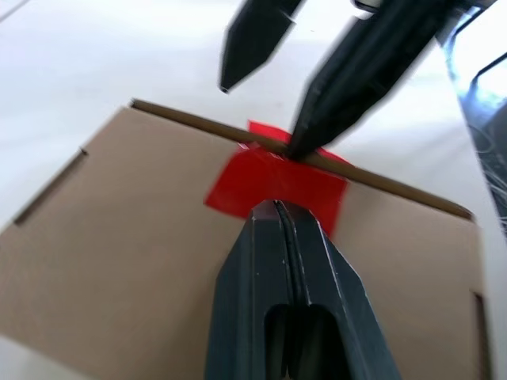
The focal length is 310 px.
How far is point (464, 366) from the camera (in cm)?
8.1
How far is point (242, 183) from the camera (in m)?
0.111
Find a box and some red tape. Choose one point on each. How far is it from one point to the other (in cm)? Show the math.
Box: pixel (113, 256), depth ≈ 9.5 cm
Red tape: pixel (256, 176), depth ≈ 11.3 cm
Difference across the image ≈ 5.0 cm
Depth difference = 11.3 - 9.5 = 1.8 cm
Total distance = sqrt(difference across the image^2 + depth difference^2) = sqrt(5.0^2 + 1.8^2) = 5.3 cm
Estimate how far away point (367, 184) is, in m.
0.118
